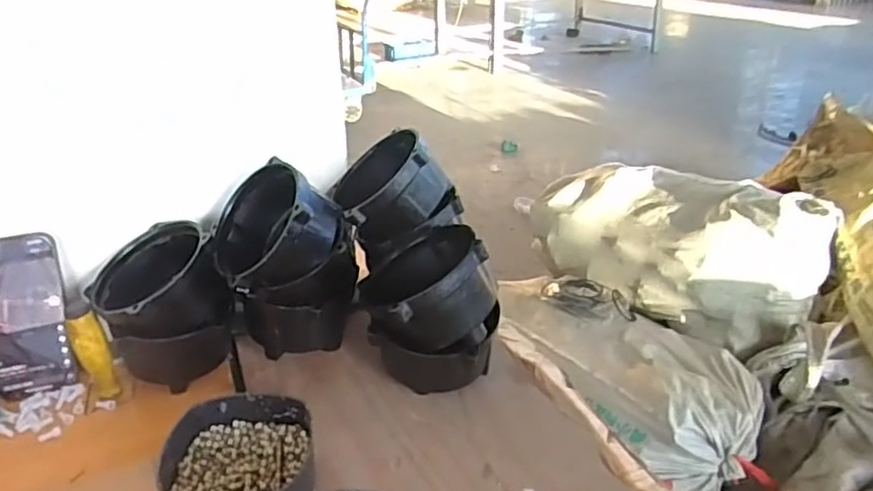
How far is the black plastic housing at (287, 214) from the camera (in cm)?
67.8
